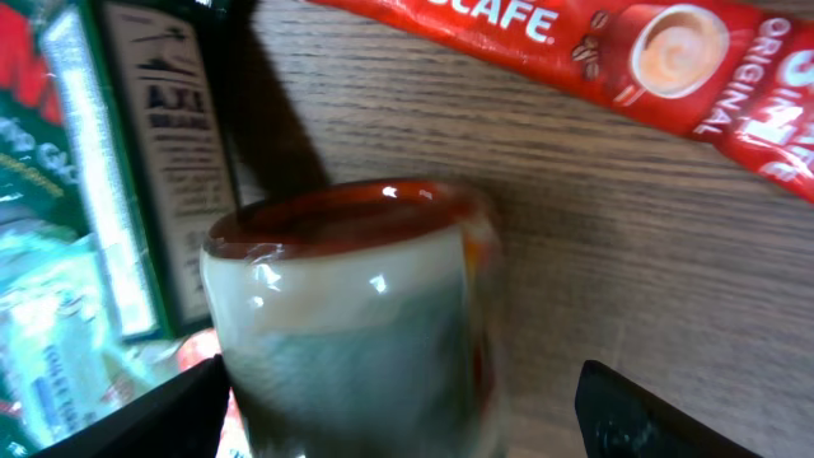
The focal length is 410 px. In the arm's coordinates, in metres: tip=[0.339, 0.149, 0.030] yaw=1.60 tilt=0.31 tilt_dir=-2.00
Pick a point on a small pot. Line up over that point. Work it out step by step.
Small pot: pixel (350, 318)
Spot straight below the gripper: (402, 378)
Error right in the picture ≈ -0.003 m
Error up in the picture ≈ 0.025 m
Picture right, in the arm's axes = (cos(yaw), sin(yaw)) = (cos(1.60), sin(1.60)) = (-0.029, 1.000)
Picture up, in the arm's axes = (-sin(yaw), cos(yaw)) = (-1.000, -0.029)
Move = error right × picture right + error up × picture up = -0.003 × (-0.029, 1.000) + 0.025 × (-1.000, -0.029) = (-0.025, -0.004) m
Target = tip + move = (0.339, 0.149) + (-0.025, -0.004) = (0.314, 0.145) m
Distance to move = √((-0.025)² + (-0.004)²) = 0.025 m
Already lined up (within 0.02 m)? 0.025 ≥ 0.02, so no
